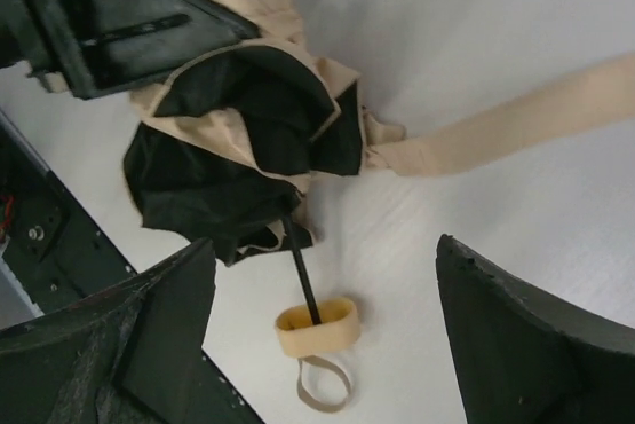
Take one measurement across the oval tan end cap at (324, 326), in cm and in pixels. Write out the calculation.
Physical span ≈ 5.5 cm
Edge pixels: (278, 336), (358, 320)
Span in the image = sqrt((358 - 278)^2 + (336 - 320)^2) = 82 px
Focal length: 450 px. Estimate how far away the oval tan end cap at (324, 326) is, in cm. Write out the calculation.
Distance = focal length * physical span / span in the image = 450 * 5.5 / 82 = 30.2 cm
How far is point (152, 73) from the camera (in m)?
0.215
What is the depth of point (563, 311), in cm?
8.9
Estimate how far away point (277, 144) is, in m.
0.236
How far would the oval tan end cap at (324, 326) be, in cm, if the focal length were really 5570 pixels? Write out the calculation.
Distance = focal length * physical span / span in the image = 5570 * 5.5 / 82 = 373.6 cm
